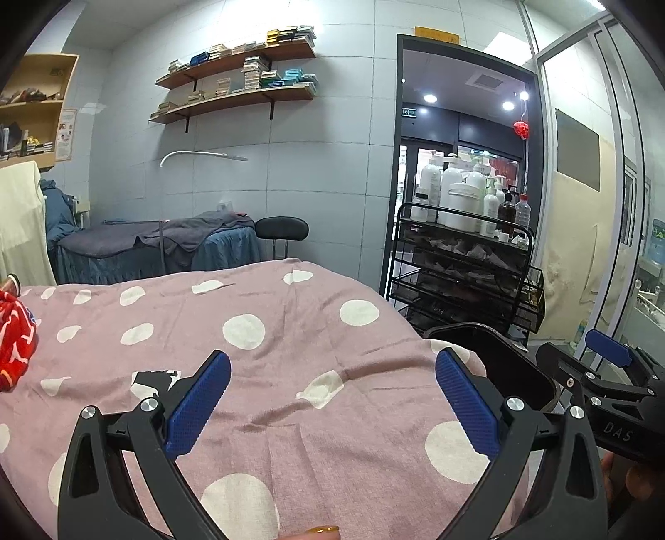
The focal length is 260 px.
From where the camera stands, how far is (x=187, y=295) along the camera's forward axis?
0.451 meters

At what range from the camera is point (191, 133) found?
1385mm

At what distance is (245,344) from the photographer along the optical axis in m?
0.359

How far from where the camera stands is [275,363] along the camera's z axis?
352mm

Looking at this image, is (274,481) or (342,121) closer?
(274,481)

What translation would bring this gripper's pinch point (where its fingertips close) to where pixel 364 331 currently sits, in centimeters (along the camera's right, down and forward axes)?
(4.6, 4.6, 24.9)

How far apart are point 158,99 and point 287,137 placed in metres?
1.319

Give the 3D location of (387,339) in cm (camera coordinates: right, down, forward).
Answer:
(7.7, 8.8, 35.1)

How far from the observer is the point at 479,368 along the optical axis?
1.002ft

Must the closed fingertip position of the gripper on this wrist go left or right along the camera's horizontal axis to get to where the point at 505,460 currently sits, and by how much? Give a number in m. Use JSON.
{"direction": "right", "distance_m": 0.045}

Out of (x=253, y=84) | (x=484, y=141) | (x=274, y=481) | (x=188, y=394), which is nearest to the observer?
(x=188, y=394)

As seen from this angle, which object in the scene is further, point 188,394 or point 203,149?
point 203,149

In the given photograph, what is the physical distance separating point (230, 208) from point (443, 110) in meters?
4.126

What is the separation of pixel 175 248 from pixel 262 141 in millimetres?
885

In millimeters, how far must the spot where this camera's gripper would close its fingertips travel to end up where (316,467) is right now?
114

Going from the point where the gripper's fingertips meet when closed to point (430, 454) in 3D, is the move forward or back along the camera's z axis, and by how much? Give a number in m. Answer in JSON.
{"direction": "forward", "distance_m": 0.030}

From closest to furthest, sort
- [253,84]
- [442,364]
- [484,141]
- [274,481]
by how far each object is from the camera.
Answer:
[442,364], [274,481], [253,84], [484,141]

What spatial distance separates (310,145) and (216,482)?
151.0 cm

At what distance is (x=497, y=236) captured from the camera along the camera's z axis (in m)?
0.705

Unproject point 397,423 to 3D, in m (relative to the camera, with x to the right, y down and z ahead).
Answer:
(0.056, 0.130, 0.196)

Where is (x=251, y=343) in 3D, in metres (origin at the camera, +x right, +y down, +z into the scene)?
(-0.125, 0.099, 0.366)

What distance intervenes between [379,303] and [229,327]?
0.881ft

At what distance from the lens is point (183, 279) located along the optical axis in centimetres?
52.6

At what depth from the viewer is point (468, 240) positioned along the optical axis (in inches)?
28.10

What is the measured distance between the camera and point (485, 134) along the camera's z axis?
11.377 feet

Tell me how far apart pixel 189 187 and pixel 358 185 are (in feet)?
3.872

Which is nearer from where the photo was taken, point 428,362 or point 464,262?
point 428,362
